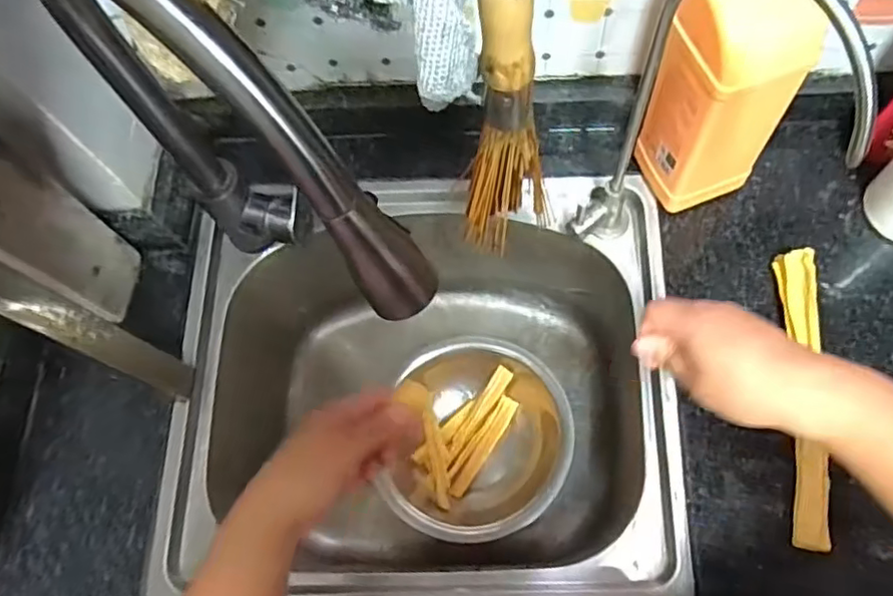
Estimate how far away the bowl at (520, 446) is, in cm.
71.9
